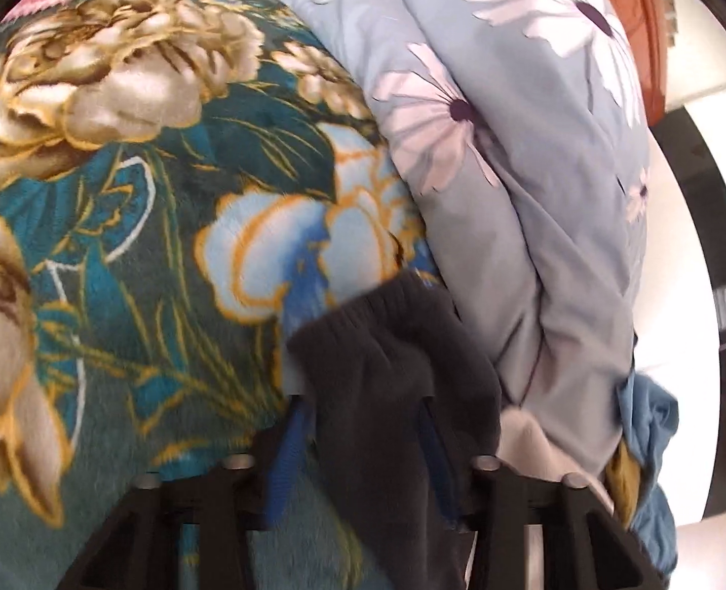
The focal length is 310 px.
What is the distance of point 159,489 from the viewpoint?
2.35 inches

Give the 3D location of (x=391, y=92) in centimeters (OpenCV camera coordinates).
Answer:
(2.0, -14.0, 18.1)

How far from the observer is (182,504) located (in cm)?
6.0

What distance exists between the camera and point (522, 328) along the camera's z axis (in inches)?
7.25

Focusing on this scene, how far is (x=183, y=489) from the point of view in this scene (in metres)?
0.065

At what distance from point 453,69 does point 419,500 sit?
0.277 metres

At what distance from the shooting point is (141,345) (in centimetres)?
9.2

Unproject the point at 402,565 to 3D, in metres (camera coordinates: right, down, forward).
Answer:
(0.021, 0.135, 0.111)

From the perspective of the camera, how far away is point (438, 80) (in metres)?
0.174

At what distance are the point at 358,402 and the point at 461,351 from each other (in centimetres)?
5.3

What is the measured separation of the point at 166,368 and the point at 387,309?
0.098m

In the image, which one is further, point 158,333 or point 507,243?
point 507,243

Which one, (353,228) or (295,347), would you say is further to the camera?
(353,228)

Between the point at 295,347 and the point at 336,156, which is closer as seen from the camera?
the point at 295,347

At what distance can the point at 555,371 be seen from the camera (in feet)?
0.558

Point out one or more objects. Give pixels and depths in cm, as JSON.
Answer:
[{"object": "teal floral blanket", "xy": [126, 268], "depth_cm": 9.4}]

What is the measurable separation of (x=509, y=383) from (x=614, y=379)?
0.089m

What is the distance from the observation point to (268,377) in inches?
4.73
